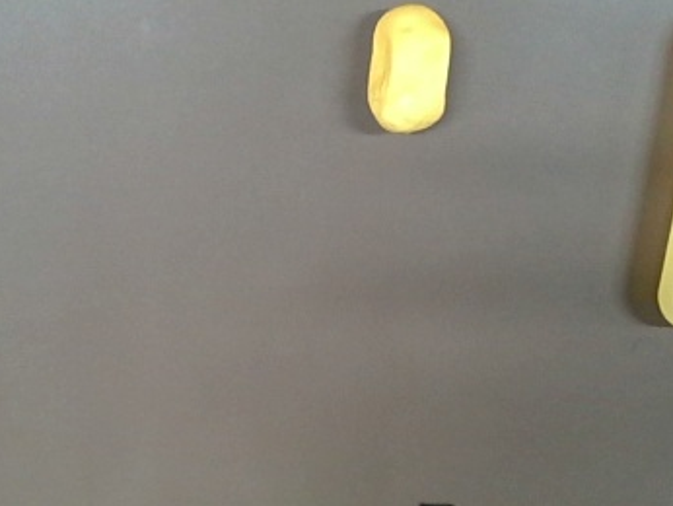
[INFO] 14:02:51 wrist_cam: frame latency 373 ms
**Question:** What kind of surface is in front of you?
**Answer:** A plain grey, flat surface.

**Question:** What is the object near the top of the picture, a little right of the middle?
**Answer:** It is a yellow, rounded oblong object that looks like a potato.

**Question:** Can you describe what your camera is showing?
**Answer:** The picture shows a yellow, potato-like object on a plain grey surface, with part of another yellow object cut off at the right edge.

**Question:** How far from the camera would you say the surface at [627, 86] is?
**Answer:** ~618 mm

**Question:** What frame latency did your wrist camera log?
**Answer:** 373 ms

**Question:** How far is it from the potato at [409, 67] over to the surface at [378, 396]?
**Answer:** ~282 mm

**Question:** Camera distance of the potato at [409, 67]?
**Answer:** ~552 mm

